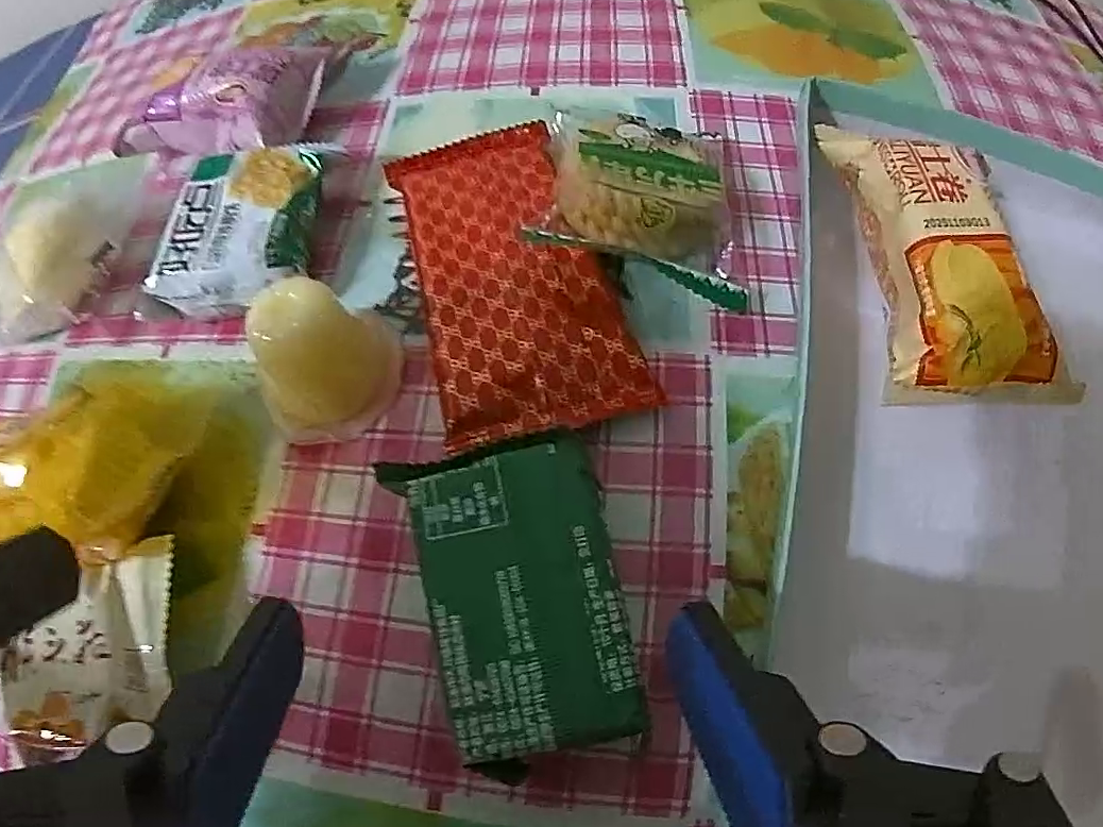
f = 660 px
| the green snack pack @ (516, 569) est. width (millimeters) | 41 |
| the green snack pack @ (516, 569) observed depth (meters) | 0.138 |
